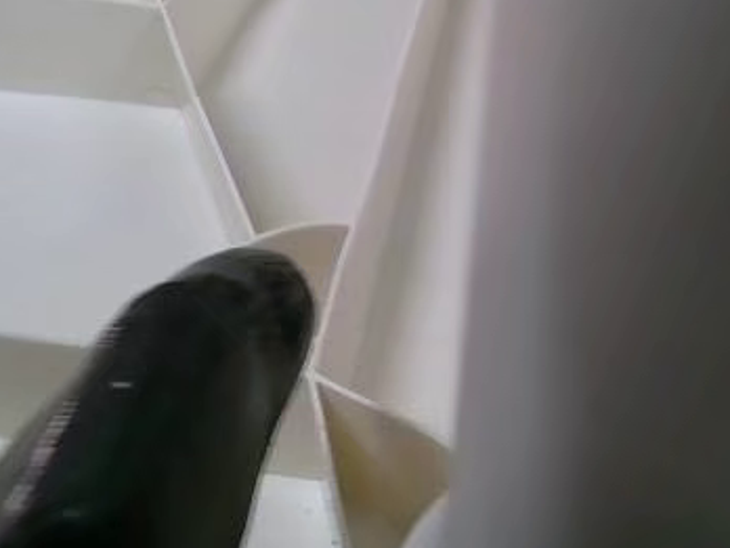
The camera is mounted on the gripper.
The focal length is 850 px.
Q: At what distance from the camera does pixel <120, 423> appear?
A: approximately 6.7 cm
Q: How far away from the viewer does pixel <103, 343> sit?
A: approximately 7.7 cm
Q: Looking at this photo, what's the depth of pixel <703, 238>?
A: approximately 5.2 cm
Q: From where this photo was taken, how far away is pixel <22, 454>?
A: approximately 6.7 cm
Q: Distance between pixel <703, 238> and pixel <120, 423> please
A: approximately 4.4 cm
Q: How much distance separates the camera from pixel <624, 227>?
A: approximately 5.6 cm
